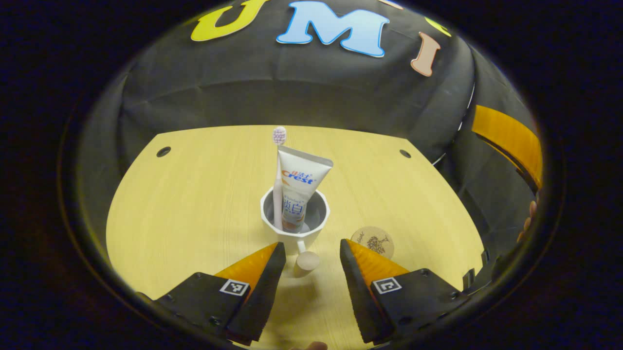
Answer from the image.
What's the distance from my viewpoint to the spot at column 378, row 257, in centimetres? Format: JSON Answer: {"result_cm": 10.7}
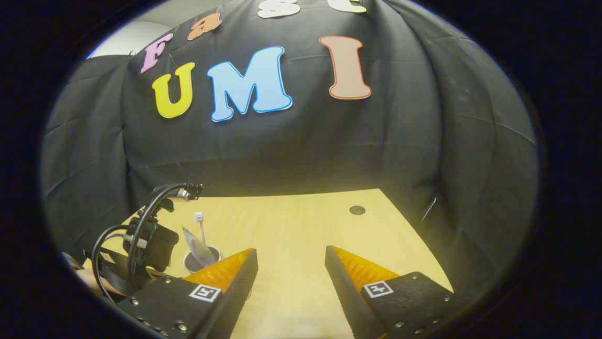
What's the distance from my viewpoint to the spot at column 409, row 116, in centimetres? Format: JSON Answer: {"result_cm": 51.1}
